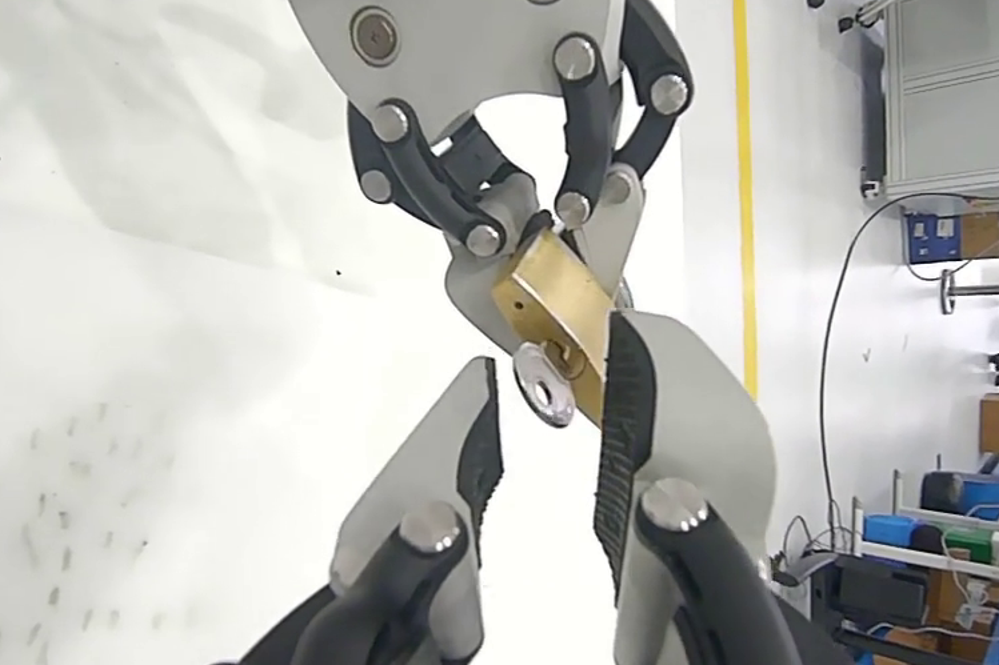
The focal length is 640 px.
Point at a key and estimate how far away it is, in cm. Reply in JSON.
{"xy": [543, 381], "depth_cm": 14.2}
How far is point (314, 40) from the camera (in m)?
0.14
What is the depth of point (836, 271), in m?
2.78
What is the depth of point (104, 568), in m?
0.25
